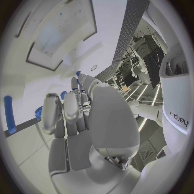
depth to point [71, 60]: 8.0 centimeters
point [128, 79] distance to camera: 245.4 centimeters
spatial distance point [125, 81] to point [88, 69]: 294.2 centimeters
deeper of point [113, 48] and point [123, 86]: point [123, 86]
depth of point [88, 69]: 14.2 centimeters
